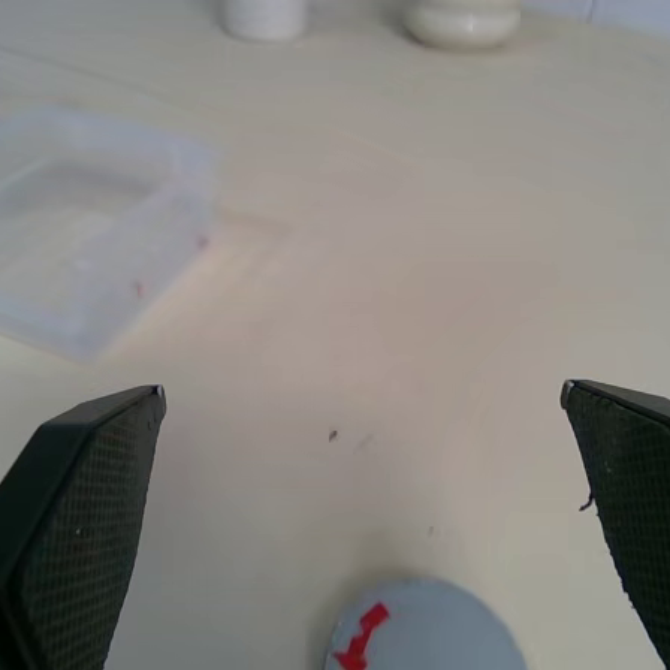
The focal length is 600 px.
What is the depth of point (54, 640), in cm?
6.2
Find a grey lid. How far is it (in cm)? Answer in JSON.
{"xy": [428, 655], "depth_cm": 13.6}
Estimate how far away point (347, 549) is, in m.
0.160
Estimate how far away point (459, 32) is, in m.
0.493
